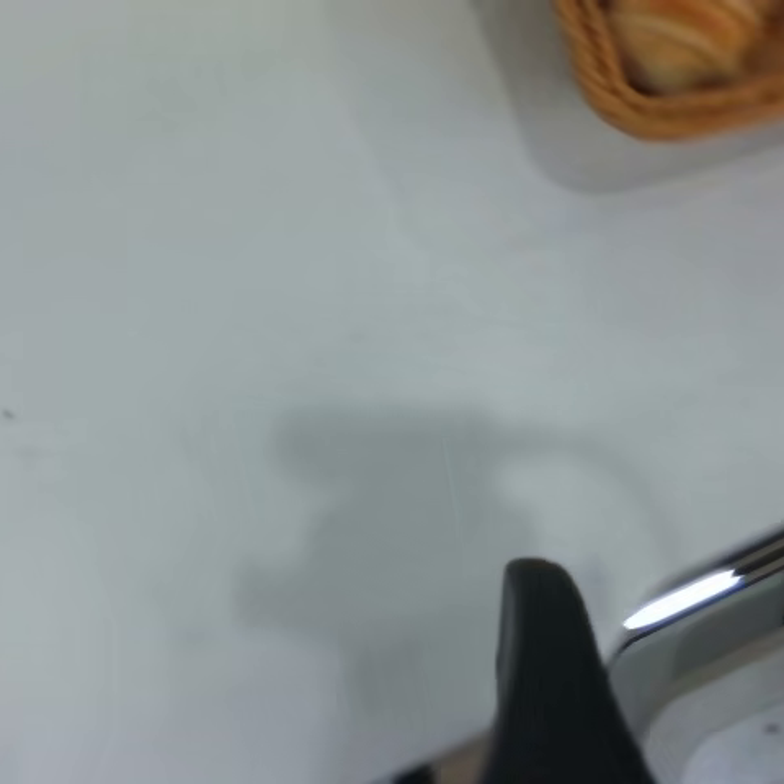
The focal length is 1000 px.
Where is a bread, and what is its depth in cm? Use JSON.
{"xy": [688, 33], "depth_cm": 39.0}
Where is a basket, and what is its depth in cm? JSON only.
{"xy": [694, 115], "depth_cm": 38.6}
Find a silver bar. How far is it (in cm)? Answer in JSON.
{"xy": [732, 564], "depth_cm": 44.6}
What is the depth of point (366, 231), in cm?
45.5
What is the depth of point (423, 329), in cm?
45.4
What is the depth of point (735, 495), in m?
0.446
